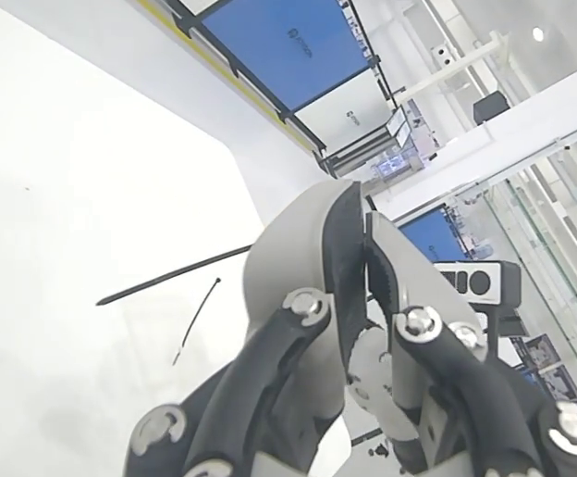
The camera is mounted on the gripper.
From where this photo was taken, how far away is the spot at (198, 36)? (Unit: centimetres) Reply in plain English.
Roughly 191cm from the viewpoint.
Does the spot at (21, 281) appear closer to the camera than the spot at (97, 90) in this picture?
Yes
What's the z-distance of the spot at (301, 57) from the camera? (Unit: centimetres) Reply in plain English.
Approximately 212cm.
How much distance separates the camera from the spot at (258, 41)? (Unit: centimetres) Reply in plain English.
About 198cm.
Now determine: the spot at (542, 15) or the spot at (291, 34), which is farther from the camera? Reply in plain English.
The spot at (542, 15) sits farther back.
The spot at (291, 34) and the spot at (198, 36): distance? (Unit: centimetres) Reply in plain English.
Roughly 44cm.
